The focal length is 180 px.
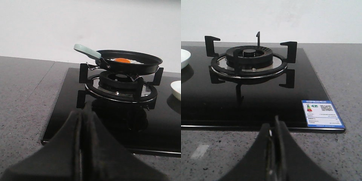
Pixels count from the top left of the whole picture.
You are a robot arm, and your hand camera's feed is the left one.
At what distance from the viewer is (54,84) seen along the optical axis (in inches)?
18.74

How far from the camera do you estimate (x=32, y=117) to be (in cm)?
31.6

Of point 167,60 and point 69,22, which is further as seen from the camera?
point 167,60

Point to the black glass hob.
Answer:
[175,132]

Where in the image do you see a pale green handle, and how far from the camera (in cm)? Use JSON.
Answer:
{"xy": [86, 50], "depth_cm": 34.3}

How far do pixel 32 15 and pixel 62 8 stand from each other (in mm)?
114

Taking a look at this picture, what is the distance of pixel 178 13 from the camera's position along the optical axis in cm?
65.8

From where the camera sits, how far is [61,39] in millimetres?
689

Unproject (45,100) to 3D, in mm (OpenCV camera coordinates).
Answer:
(-94, 21, 380)

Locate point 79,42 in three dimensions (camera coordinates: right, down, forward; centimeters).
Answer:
(-4.4, -18.2, 69.5)

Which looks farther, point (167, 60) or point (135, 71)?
point (167, 60)

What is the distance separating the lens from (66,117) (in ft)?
1.05

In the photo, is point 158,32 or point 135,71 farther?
point 158,32

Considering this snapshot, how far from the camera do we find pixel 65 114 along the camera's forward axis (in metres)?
0.33

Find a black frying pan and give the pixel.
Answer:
(129, 62)

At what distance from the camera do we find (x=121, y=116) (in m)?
0.35

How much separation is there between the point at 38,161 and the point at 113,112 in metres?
0.30

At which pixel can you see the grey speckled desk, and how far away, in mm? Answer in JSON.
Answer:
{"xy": [5, 112], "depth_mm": 320}

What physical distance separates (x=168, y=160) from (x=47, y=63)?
0.54 m

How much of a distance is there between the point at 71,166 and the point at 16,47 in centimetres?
71.8

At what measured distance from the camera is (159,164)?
9.58 inches
